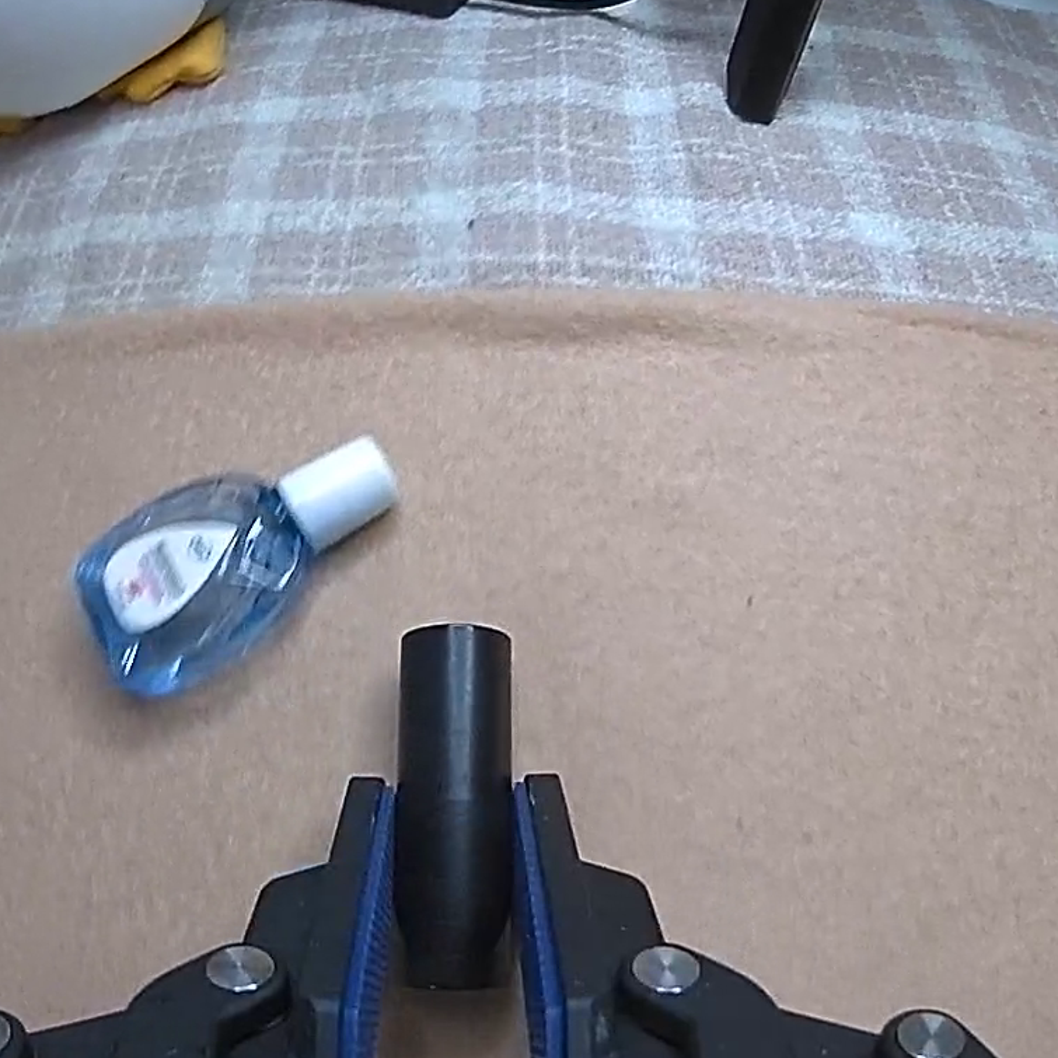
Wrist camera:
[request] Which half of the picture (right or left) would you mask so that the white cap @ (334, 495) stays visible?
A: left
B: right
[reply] B
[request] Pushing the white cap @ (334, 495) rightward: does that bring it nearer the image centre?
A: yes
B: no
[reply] A
